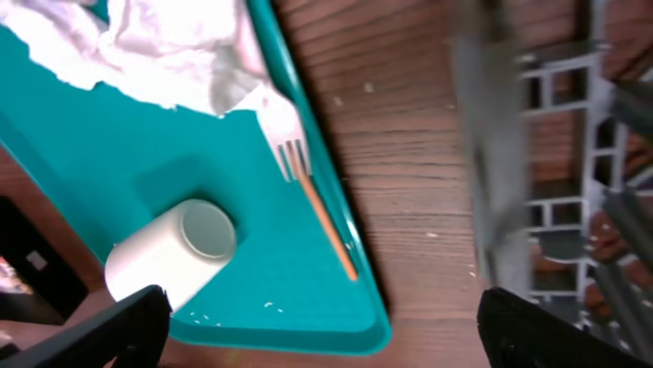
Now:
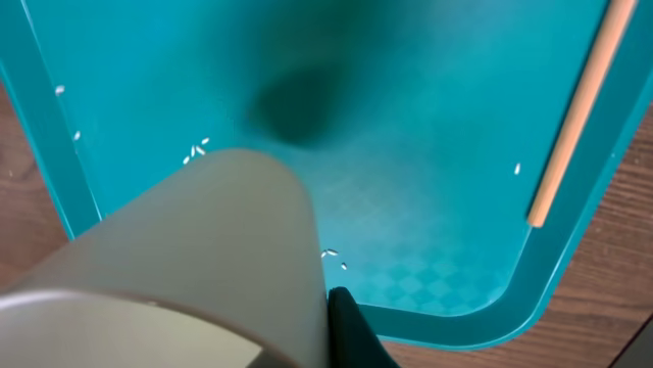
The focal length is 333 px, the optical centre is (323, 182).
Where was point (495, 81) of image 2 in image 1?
[289, 204]
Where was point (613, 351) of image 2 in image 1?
[479, 340]
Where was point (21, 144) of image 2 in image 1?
hidden
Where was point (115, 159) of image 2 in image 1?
hidden
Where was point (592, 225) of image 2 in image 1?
[400, 264]
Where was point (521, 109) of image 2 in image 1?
[311, 214]
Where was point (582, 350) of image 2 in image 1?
[460, 342]
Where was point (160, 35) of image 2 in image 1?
[143, 213]
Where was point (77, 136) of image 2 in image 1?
hidden
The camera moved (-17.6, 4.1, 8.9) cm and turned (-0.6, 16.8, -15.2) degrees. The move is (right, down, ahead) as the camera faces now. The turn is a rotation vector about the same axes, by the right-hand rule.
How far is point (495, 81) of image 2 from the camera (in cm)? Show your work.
Same point in image 1: (289, 204)
Lens distortion: small
With the camera's turn undone = (289, 204) rotated by (0.6, -16.8, 15.2) degrees = (181, 178)
Disparity in x = 181 - 495 = -314 px
Pixels from centre = 181 - 323 = -142 px
Depth = (focal length * move right - pixels from centre * move ahead) / disparity = (333 * (-17.6) - (-142) * 8.9) / (-314) = (-5860.8 - (-1263.8)) / (-314) = -4597 / (-314) = 14.6 cm
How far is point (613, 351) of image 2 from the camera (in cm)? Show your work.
Same point in image 1: (479, 340)
Lens distortion: small
With the camera's turn undone = (479, 340) rotated by (0.6, -16.8, 15.2) degrees = (331, 346)
Disparity in x = 331 - 613 = -282 px
Pixels from centre = 331 - 323 = 8 px
Depth = (focal length * move right - pixels from centre * move ahead) / disparity = (333 * (-17.6) - 8 * 8.9) / (-282) = (-5860.8 - 71.2) / (-282) = -5932 / (-282) = 21.0 cm
